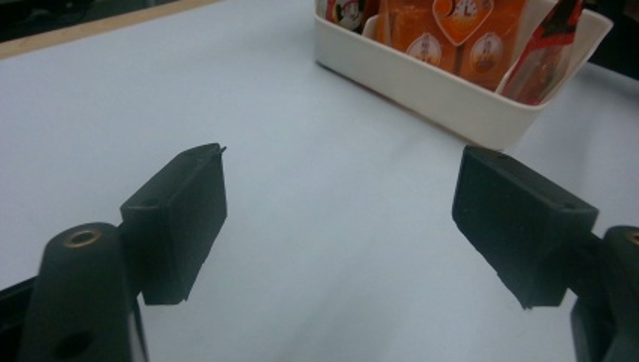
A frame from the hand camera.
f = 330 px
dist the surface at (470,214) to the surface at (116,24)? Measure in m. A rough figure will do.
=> roughly 0.45m
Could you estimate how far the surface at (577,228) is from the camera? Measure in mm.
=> roughly 71mm
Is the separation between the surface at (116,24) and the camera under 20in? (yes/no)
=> yes
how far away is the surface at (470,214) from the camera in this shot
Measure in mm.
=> roughly 96mm
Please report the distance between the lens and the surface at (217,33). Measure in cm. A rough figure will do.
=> roughly 37cm
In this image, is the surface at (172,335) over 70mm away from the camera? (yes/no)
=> yes
